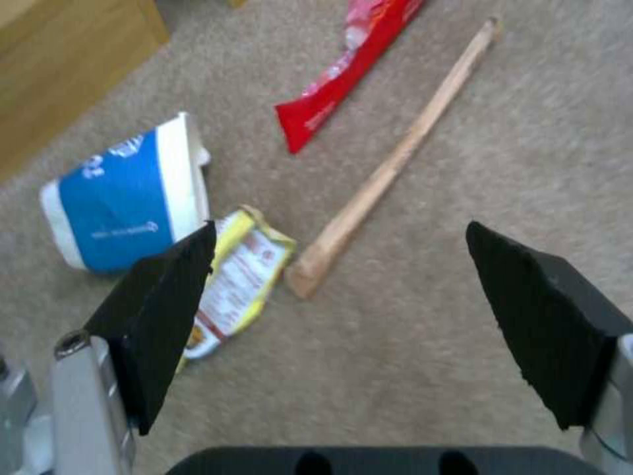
- Is the spot at x=184, y=200 less than 10 cm out from the lens? Write 1 for yes and 0 for no.
- 0
- Relative to the camera, is the spot at x=136, y=310 nearer than the spot at x=178, y=37? Write 1 for yes and 0 for no.
- 1
- What distance separates the spot at x=113, y=363 from the camera? Answer in a sentence.
- The photo places the spot at x=113, y=363 at a depth of 7.4 cm.
- Based on this photo, what's the distance between the spot at x=184, y=200 and the spot at x=178, y=37? Answer in a sentence.
- The real-world distance between the spot at x=184, y=200 and the spot at x=178, y=37 is approximately 26.0 cm.
- Depth reading at the spot at x=372, y=245? Tell me briefly.
- The scene depth at the spot at x=372, y=245 is 24.5 cm.
- Where along the depth axis is the spot at x=18, y=58, counting from the camera? Answer in a sentence.
- Looking through the camera, the spot at x=18, y=58 is about 32.4 cm away.
- Could you estimate how far the spot at x=273, y=167 is from the camera? Answer in a sentence.
- The camera's distance to the spot at x=273, y=167 comes out to 29.5 cm.
